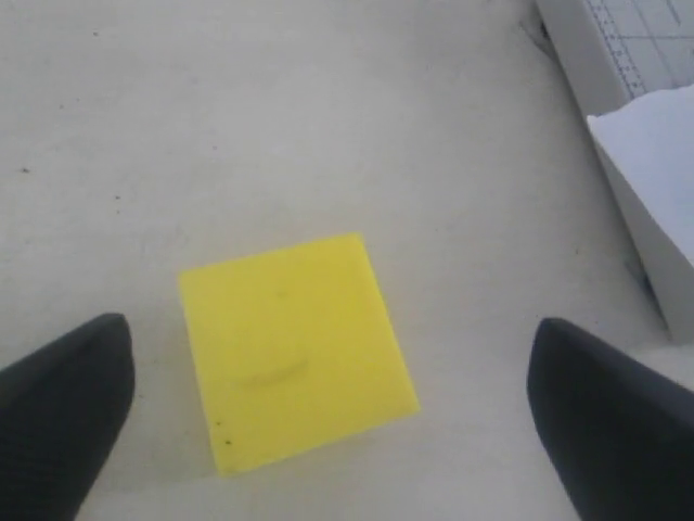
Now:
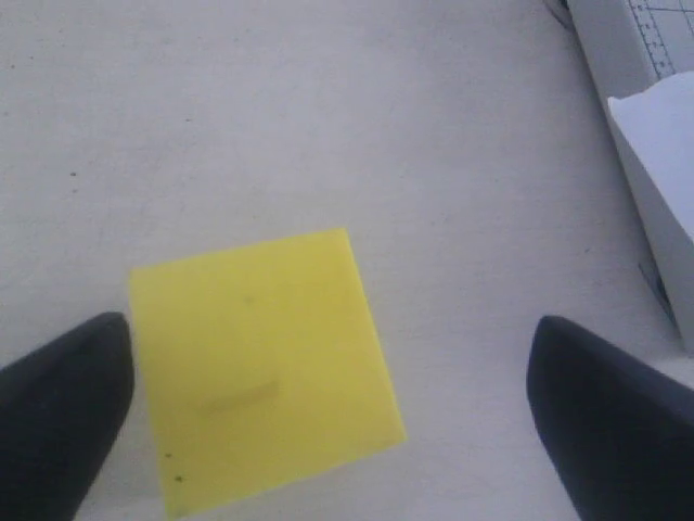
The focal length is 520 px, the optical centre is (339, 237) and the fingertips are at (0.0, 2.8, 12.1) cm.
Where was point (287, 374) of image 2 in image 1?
[314, 355]
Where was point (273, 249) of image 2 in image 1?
[298, 251]
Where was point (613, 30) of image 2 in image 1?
[590, 57]
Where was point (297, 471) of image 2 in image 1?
[327, 434]
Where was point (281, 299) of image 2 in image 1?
[306, 293]
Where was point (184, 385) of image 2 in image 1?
[229, 365]
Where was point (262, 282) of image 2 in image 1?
[290, 280]
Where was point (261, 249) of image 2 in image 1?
[288, 252]
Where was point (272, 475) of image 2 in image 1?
[306, 438]
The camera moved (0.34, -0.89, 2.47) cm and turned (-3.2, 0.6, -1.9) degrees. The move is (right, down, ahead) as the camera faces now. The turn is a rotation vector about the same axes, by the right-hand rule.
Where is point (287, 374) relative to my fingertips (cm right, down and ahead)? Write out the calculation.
Same point in image 1: (314, 355)
Lens distortion: small
With the camera's turn undone = (314, 355) rotated by (3.2, -0.6, 1.9) degrees = (305, 324)
Shift in y = 324 - 374 = -50 px
Pixels from centre = 324 - 237 = 87 px
Depth = (focal length * move down - pixels from centre * move ahead) / shift = (520 * (-0.89) - 87 * 2.47) / (-50) = (-462.8 - 214.89) / (-50) = -677.69 / (-50) = 13.6 cm
Right of the camera = (x - centre x) * depth / focal length = (287 - 339) * 13.6 / 520 = -1.4 cm
Down from the camera = (y - centre y) * depth / focal length = (374 - 237) * 13.6 / 520 = 3.6 cm
Offset = (right, down, depth) - fingertips = (-1.4, 3.6, 13.6) - (0.0, 2.8, 12.1) = (-1.4, 0.8, 1.5) cm
Is that point where the fingertips would close? maybe
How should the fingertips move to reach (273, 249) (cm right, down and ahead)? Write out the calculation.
Same point in image 1: (298, 251)
Lens distortion: small
With the camera's turn undone = (298, 251) rotated by (3.2, -0.6, 1.9) degrees = (293, 220)
Shift in y = 220 - 249 = -29 px
Pixels from centre = 220 - 237 = -17 px
Depth = (focal length * move down - pixels from centre * move ahead) / shift = (520 * (-0.89) - (-17) * 2.47) / (-29) = (-462.8 - (-41.99)) / (-29) = -420.81 / (-29) = 14.5 cm
Right of the camera = (x - centre x) * depth / focal length = (273 - 339) * 14.5 / 520 = -1.8 cm
Down from the camera = (y - centre y) * depth / focal length = (249 - 237) * 14.5 / 520 = 0.3 cm
Offset = (right, down, depth) - fingertips = (-1.8, 0.3, 14.5) - (0.0, 2.8, 12.1) = (-1.8, -2.5, 2.4) cm
Is that point where the fingertips would close? no
